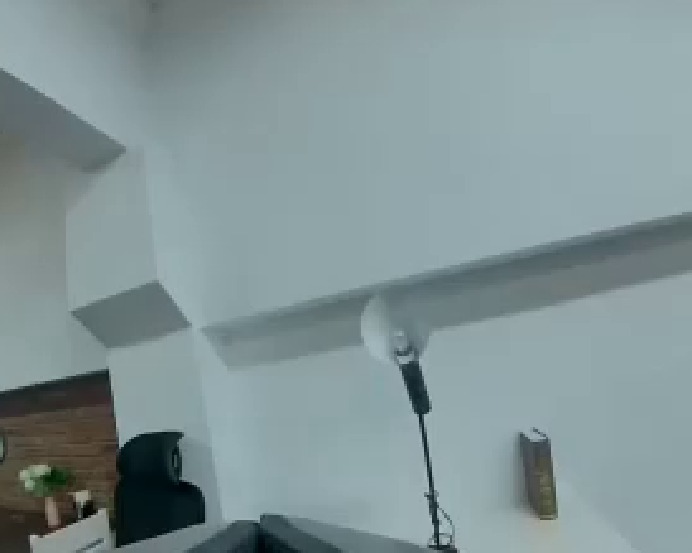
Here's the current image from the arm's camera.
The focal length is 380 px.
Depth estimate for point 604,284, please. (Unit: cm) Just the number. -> 112.3
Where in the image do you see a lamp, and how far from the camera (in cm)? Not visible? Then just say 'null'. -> 397,342, 81.6cm
